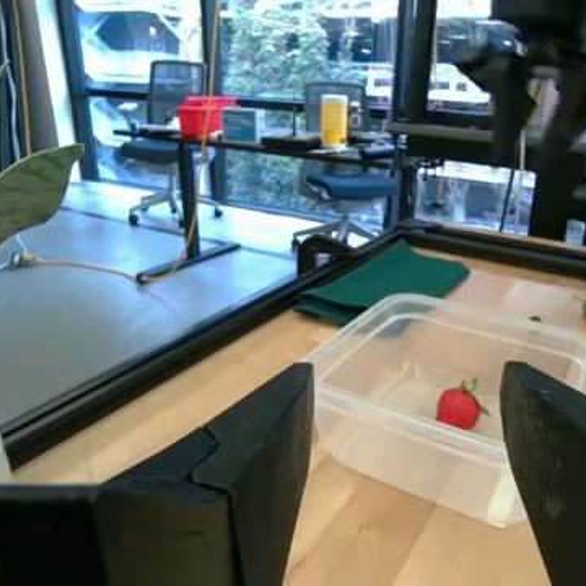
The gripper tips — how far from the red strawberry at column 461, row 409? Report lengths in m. 0.283 m
